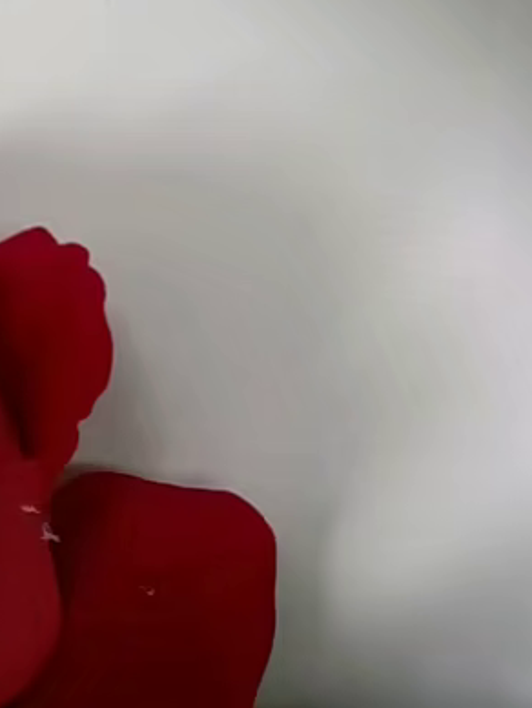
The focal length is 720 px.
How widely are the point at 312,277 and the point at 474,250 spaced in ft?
0.067

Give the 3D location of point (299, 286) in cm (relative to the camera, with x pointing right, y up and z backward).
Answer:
(0.4, 0.9, -9.7)

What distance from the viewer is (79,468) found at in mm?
107

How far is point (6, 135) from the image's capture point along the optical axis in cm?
9.9

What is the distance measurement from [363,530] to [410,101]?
0.057 m

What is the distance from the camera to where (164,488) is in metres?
0.103

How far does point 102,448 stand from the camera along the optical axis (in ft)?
0.347

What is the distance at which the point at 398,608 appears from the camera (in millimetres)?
103

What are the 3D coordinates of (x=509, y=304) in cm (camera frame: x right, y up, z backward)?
(3.1, 0.6, -9.3)

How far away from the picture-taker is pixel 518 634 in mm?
101

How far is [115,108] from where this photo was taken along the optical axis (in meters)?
0.096

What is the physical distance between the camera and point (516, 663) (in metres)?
0.102

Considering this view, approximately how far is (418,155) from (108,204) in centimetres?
4.1

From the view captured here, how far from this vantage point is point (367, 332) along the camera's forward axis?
9.6 cm

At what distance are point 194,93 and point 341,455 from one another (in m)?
0.052

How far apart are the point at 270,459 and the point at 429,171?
4.3 cm

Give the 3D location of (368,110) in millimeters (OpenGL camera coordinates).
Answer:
(12, 30, -91)

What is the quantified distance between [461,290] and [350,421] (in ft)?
0.073
